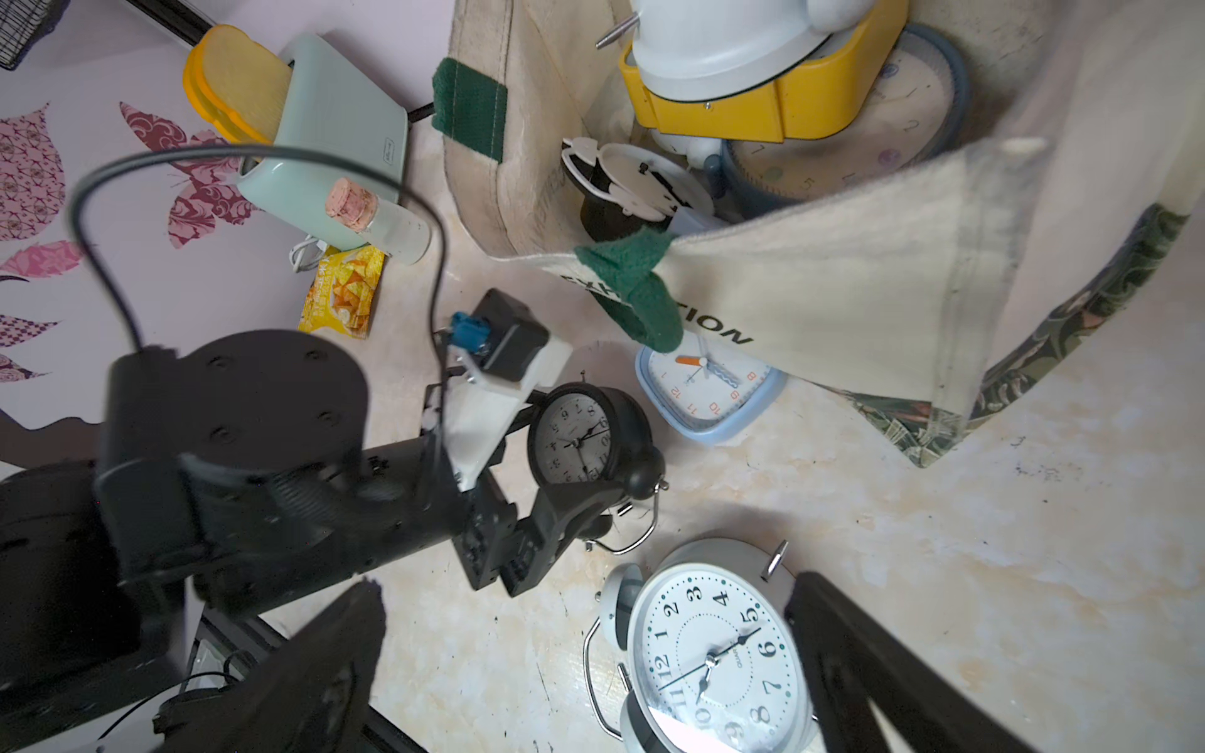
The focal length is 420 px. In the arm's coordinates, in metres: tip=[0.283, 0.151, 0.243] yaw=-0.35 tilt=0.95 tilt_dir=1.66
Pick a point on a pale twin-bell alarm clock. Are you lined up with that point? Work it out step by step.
Pale twin-bell alarm clock: pixel (696, 623)
Where the gripper would land if it went straight down: (762, 560)
Gap right in the picture ≈ -0.039 m
Gap up in the picture ≈ -0.033 m
Picture right, in the arm's axes = (cos(yaw), sin(yaw)) = (cos(-0.35), sin(-0.35)) = (0.939, -0.343)
Picture up, in the arm's axes = (-sin(yaw), cos(yaw)) = (0.343, 0.939)
Move = gap right · picture right + gap up · picture up = -0.039 · (0.939, -0.343) + (-0.033) · (0.343, 0.939) = (-0.048, -0.018) m
Goal = tip + move = (0.283, 0.151) + (-0.048, -0.018) = (0.235, 0.133) m
Length of the move = √((-0.048)² + (-0.018)²) = 0.051 m
Lined up (within 0.02 m)? 0.051 ≥ 0.02, so no
